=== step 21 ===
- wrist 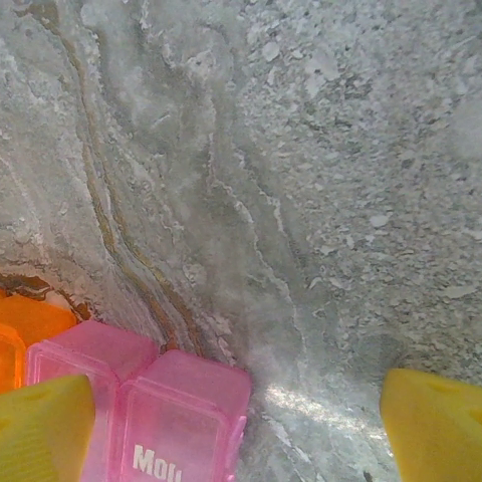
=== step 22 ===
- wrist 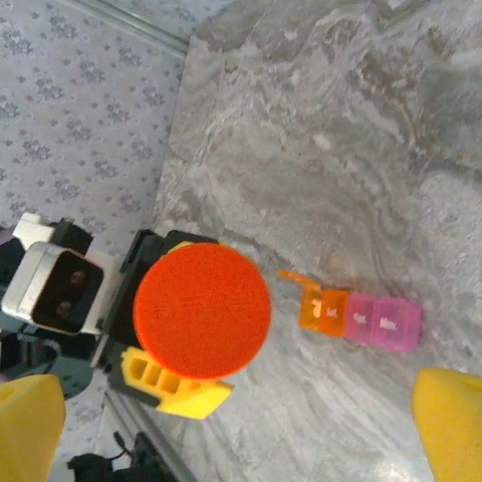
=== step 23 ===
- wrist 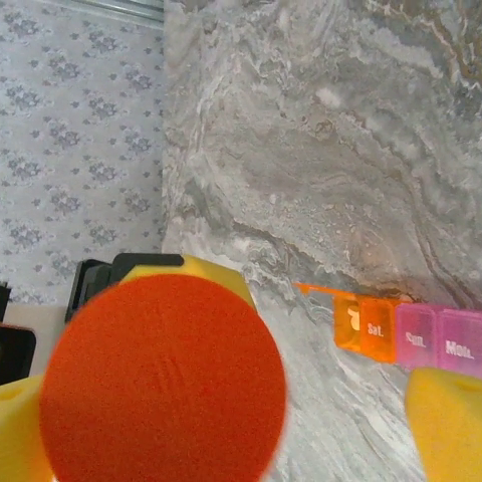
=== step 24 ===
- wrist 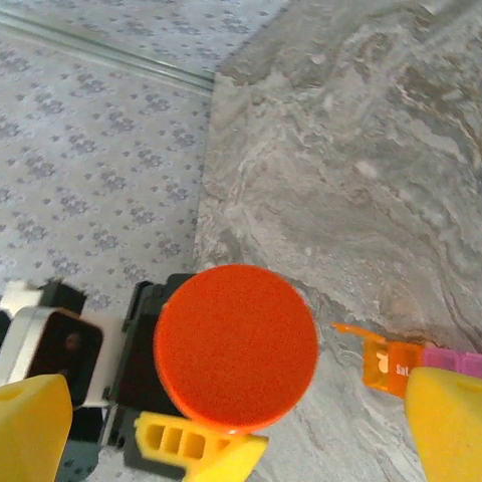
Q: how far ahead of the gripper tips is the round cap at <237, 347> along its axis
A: 2.2 centimetres
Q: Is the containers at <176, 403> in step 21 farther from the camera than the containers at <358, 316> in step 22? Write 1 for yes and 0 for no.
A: 0
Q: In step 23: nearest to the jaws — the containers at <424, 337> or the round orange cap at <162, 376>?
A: the round orange cap
